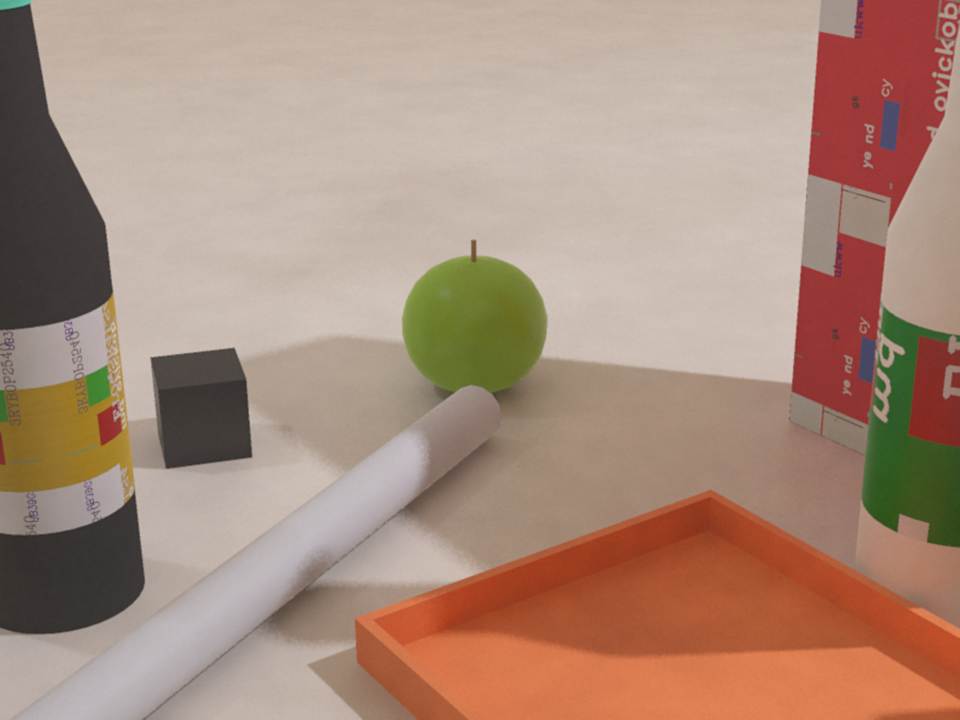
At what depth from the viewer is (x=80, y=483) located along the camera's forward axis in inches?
20.35

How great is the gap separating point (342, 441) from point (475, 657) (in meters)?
0.184

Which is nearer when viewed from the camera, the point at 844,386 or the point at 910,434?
the point at 910,434

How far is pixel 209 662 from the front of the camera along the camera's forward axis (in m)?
0.502

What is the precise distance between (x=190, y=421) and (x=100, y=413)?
0.425 ft

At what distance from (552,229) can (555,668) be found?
483 millimetres

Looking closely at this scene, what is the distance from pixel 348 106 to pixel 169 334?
51.1cm

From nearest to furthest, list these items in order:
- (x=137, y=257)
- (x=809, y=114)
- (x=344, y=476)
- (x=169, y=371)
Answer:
(x=344, y=476) < (x=169, y=371) < (x=137, y=257) < (x=809, y=114)

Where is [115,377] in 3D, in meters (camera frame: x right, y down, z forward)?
(-0.126, 0.006, 0.522)

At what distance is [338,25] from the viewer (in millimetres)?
1602

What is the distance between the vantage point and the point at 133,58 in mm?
1454

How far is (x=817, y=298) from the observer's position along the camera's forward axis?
2.149 ft

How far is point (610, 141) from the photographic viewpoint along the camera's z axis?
114.9 centimetres

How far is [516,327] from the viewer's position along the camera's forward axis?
688mm

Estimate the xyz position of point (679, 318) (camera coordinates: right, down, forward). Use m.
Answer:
(0.106, -0.022, 0.808)

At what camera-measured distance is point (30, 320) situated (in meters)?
0.489

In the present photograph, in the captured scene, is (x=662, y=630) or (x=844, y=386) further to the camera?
(x=844, y=386)
